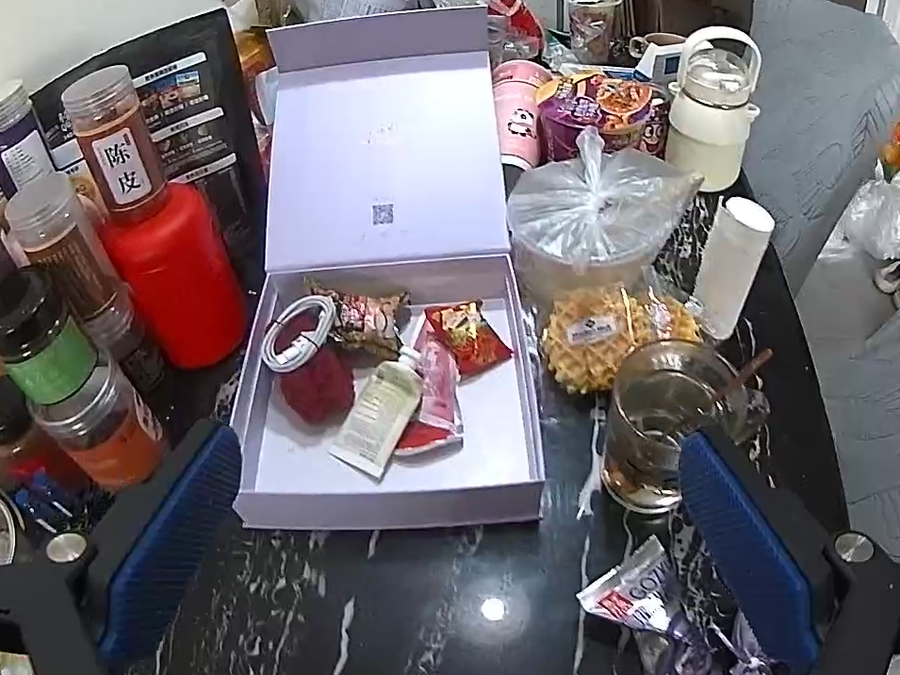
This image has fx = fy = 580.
The real-world distance between the white tube at (734, 267) and the red bottle at (174, 276) is approximately 458 millimeters.
The real-world distance between the pale sachet at (374, 422) and the waffle packet at (593, 342) is approximately 181 millimeters.
The real-world distance between the red knit ball at (316, 391) and the bagged bowl at (588, 220) is approximately 258 millimeters.
The real-world distance between the cream jug at (711, 116) and the open lavender box at (386, 507) is approximately 508 millimeters.
Of the open lavender box and the red knit ball, the camera is farther from the red knit ball.
